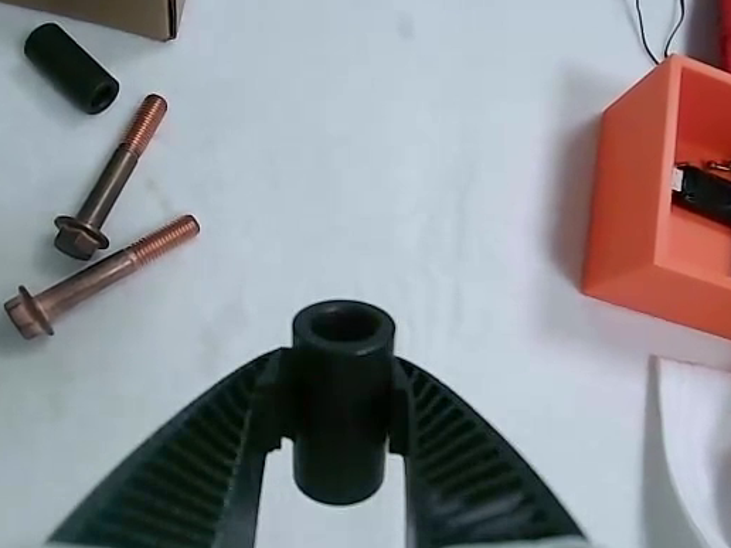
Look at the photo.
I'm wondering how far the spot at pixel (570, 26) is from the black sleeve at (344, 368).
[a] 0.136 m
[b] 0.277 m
b

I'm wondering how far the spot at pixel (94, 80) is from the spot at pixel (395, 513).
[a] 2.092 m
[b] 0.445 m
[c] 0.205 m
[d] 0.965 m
c

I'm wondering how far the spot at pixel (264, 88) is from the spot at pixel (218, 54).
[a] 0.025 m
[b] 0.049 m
a

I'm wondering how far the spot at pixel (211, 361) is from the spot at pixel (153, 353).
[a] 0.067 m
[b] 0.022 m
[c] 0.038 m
b

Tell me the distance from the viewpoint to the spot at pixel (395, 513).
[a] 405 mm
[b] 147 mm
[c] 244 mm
c

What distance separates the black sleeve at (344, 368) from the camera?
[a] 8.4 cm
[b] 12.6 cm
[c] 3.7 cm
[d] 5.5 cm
b

